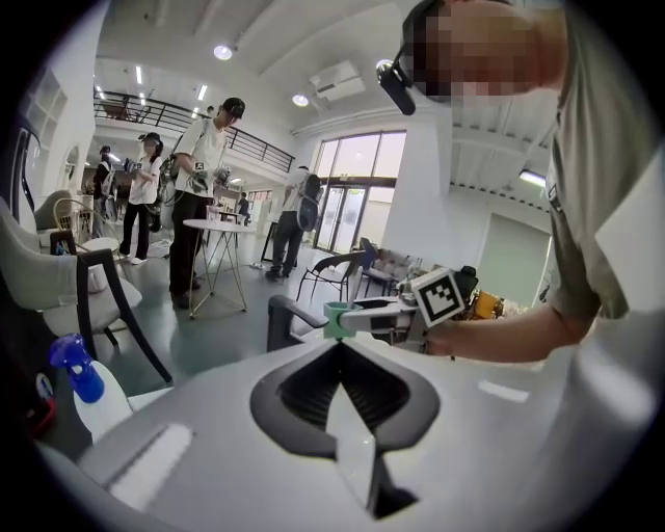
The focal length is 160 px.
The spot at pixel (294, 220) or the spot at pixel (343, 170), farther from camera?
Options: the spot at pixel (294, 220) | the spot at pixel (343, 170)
the spot at pixel (343, 170)
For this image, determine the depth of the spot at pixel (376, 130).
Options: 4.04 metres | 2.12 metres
4.04 metres
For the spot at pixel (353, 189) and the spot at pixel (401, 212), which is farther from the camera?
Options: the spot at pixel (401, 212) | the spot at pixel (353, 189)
the spot at pixel (353, 189)
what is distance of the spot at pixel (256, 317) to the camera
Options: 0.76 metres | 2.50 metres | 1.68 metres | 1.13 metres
1.13 metres
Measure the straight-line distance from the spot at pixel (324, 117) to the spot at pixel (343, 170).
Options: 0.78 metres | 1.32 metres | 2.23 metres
2.23 metres
